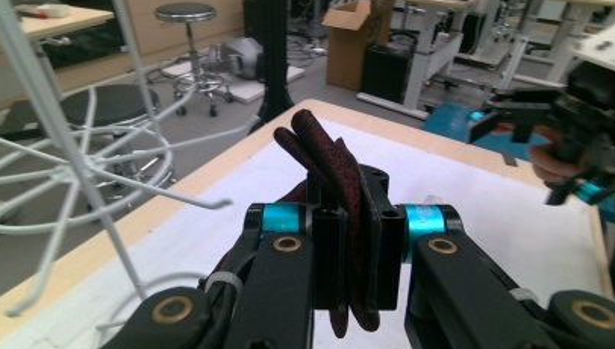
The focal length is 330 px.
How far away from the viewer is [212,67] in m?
2.37

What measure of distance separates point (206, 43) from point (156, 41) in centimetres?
49.8

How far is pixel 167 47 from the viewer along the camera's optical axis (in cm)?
271.9

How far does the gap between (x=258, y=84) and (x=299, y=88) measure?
29.8 centimetres

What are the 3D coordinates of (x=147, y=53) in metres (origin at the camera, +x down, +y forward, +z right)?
(-0.950, 2.604, -1.261)

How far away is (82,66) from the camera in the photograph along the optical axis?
89.26 inches

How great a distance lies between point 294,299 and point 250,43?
247.3 cm

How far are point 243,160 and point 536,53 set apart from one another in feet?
12.46

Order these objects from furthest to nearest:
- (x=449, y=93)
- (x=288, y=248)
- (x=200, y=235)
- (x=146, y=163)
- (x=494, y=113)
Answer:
(x=449, y=93) > (x=146, y=163) > (x=200, y=235) > (x=494, y=113) > (x=288, y=248)

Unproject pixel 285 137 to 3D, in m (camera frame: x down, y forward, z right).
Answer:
(-0.010, 0.092, -0.006)

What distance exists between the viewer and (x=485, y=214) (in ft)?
1.55

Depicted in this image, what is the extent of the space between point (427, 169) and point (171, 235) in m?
0.41

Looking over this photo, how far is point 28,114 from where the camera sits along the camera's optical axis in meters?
1.83

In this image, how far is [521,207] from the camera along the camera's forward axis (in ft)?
1.60

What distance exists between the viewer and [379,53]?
213.2 cm

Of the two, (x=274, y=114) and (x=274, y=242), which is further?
(x=274, y=114)

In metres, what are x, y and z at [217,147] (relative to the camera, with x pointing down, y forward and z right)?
(-0.144, 1.799, -0.490)

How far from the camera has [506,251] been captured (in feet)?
1.37

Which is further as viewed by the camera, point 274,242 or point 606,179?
point 606,179

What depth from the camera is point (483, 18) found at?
292.8 centimetres

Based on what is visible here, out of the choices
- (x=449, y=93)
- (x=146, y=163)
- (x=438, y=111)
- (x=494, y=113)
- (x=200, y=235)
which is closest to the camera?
(x=494, y=113)

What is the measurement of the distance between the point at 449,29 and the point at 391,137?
2474 mm

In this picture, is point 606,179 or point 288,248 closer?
point 288,248
